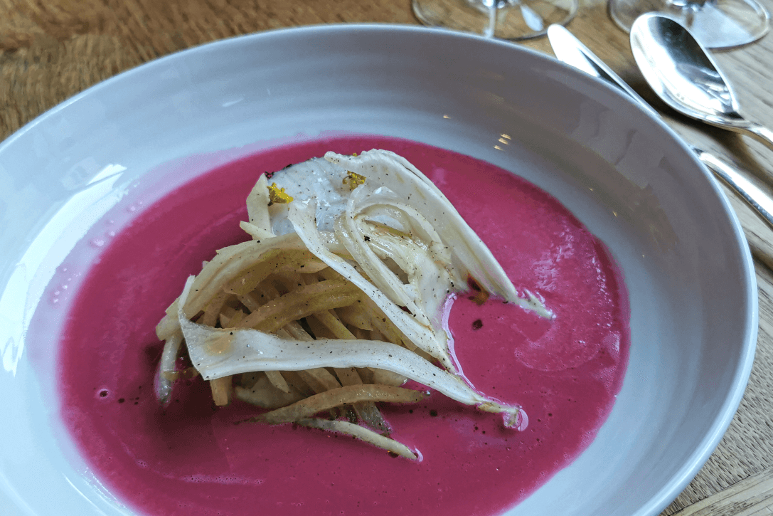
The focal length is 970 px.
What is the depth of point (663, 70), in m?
0.378
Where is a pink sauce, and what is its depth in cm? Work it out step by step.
Location: (321, 465)
Opposite edges: (65, 409), (628, 341)
Size in the image = √((628 − 65)² + (409 − 341)²) = 567 px
Physical size ≈ 16.1 cm
Distance = focal length × physical size ÷ size in the image = 970 × 16.1 ÷ 567 = 27.5 cm
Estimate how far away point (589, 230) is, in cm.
32.0
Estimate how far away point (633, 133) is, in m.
0.319
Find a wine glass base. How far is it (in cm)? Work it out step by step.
Location: (508, 8)
Opposite edges: (412, 2), (577, 4)
Size in the image = √((577 − 412)² + (4 − 2)²) = 165 px
Physical size ≈ 7.4 cm
Distance = focal length × physical size ÷ size in the image = 970 × 7.4 ÷ 165 = 43.5 cm
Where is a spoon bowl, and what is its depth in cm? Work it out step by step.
Location: (683, 71)
Opposite edges: (636, 21), (737, 128)
Size in the image = √((737 − 636)² + (128 − 21)²) = 147 px
Physical size ≈ 5.7 cm
Distance = focal length × physical size ÷ size in the image = 970 × 5.7 ÷ 147 = 37.6 cm
